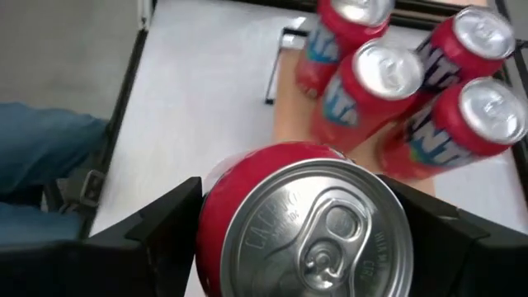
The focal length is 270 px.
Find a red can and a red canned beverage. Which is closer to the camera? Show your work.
Red can: pixel (466, 49), depth ≈ 23.2 cm
Red canned beverage: pixel (466, 127), depth ≈ 20.3 cm
Comparison: 20.3 < 23.2
Closer to the camera: red canned beverage
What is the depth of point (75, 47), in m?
1.330
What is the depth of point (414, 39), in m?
0.589
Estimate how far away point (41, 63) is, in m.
1.280
